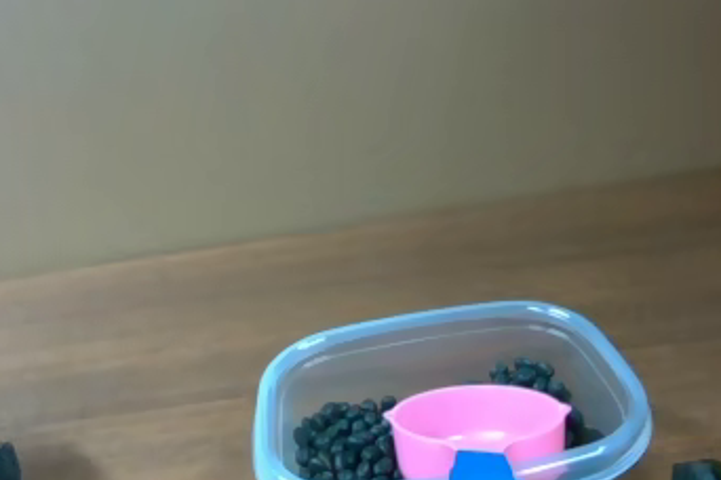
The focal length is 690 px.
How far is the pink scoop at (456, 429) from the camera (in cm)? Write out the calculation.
True span ≈ 7.1 cm
Endpoints: (394, 439), (567, 414)
Apparent span = √((567 − 394)² + (439 − 414)²) = 175 px
Depth = focal length × true span ÷ apparent span = 690 × 7.1 ÷ 175 = 28.0 cm
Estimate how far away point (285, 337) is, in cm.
47.9
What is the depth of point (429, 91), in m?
0.597
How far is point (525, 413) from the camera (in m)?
0.303
